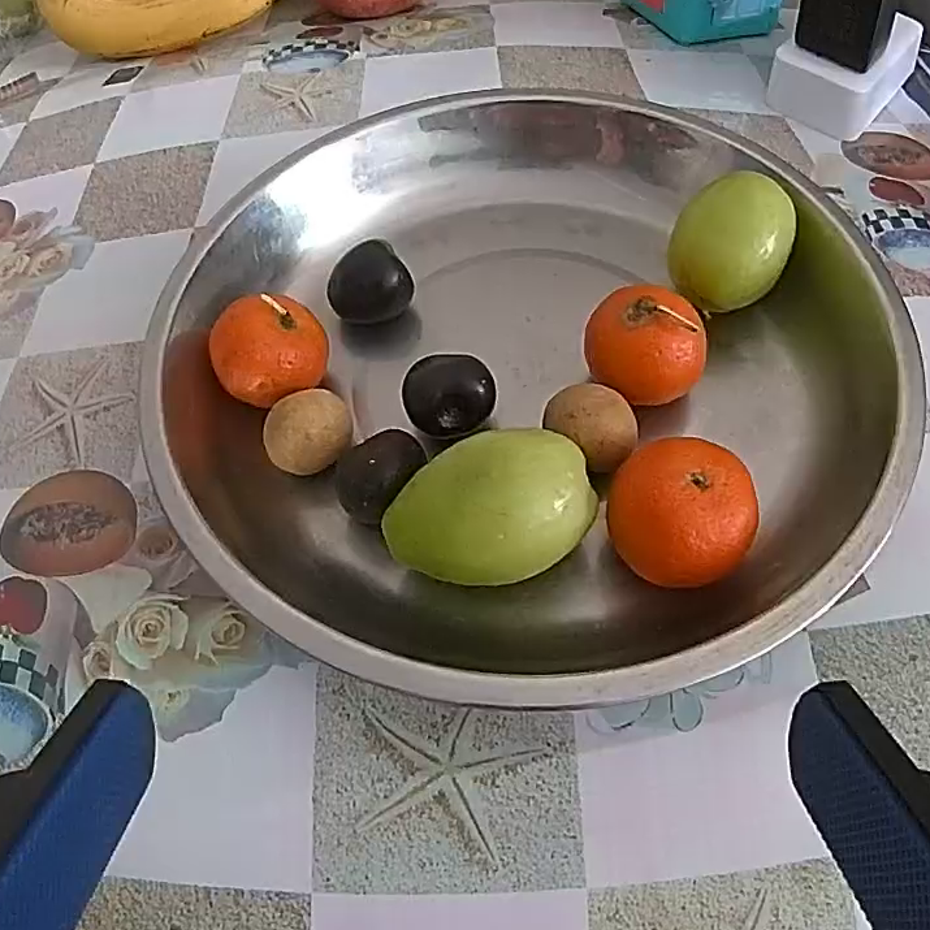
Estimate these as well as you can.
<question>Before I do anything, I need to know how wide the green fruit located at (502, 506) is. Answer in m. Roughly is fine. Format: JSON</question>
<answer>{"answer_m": 0.04}</answer>
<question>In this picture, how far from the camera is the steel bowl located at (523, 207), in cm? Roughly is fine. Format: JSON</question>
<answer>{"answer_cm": 29}</answer>
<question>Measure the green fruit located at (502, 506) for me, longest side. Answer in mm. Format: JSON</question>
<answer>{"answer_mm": 53}</answer>
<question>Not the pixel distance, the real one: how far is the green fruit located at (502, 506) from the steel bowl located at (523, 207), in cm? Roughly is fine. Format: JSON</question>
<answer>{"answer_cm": 15}</answer>
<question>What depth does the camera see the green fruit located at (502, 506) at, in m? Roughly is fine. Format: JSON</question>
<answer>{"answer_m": 0.19}</answer>
